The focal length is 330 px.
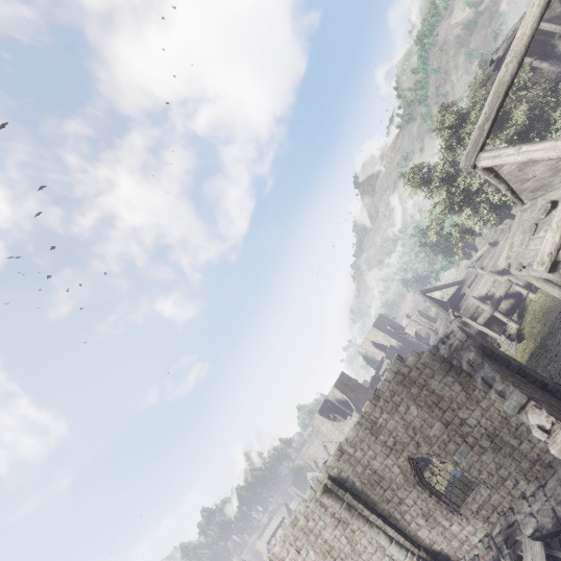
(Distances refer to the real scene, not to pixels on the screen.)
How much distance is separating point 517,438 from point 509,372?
3.24 meters

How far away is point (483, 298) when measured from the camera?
25800 millimetres

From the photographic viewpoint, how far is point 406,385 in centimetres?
1515

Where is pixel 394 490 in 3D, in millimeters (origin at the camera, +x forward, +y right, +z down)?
(15769, 5515, 9999)

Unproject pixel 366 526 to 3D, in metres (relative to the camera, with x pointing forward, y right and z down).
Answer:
(15.89, 4.20, 11.75)

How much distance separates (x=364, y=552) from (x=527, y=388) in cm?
1178

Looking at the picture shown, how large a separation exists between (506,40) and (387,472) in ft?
98.4

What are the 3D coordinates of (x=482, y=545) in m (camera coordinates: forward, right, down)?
(14.11, 8.72, 11.38)

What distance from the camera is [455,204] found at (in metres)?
21.2

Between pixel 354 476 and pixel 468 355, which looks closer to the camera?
pixel 468 355

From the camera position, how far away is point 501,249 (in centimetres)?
2621

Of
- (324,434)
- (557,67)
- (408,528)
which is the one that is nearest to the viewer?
(408,528)

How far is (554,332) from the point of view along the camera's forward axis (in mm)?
18727

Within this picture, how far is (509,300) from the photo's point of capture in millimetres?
25136

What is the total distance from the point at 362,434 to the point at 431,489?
3797mm

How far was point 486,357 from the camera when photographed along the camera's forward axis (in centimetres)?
1331

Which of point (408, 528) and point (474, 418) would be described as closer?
point (474, 418)

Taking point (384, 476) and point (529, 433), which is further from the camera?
point (384, 476)

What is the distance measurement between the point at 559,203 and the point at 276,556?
21319 millimetres

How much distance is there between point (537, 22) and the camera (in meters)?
8.71

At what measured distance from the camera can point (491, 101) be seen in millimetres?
9364

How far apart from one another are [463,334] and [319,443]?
4517cm

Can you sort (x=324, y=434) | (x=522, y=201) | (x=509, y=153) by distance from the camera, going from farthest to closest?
(x=324, y=434) > (x=522, y=201) > (x=509, y=153)
